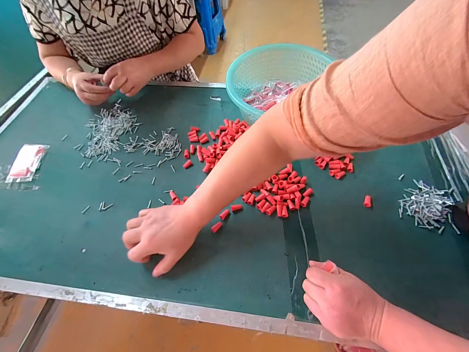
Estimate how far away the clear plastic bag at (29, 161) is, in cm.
51.7
